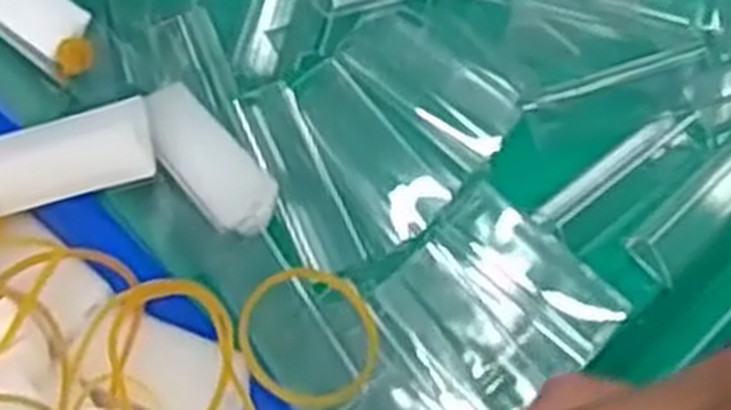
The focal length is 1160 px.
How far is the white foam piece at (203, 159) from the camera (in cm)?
30.7
